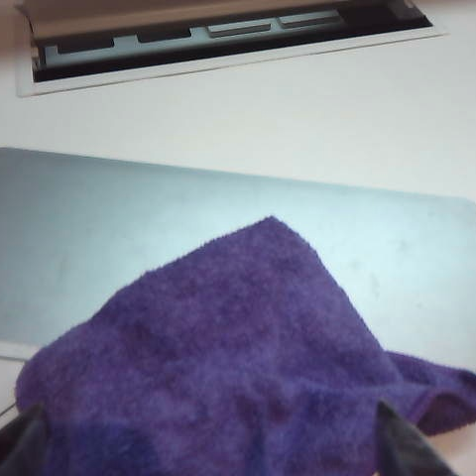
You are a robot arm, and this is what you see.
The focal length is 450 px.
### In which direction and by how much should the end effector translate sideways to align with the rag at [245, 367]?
0.2 inches to the right.

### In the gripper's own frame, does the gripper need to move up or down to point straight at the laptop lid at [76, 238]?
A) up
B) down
B

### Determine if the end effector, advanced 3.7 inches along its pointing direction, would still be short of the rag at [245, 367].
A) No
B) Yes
A

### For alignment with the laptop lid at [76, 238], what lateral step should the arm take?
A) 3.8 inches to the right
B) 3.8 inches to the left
B

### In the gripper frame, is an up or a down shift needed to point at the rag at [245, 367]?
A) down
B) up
A

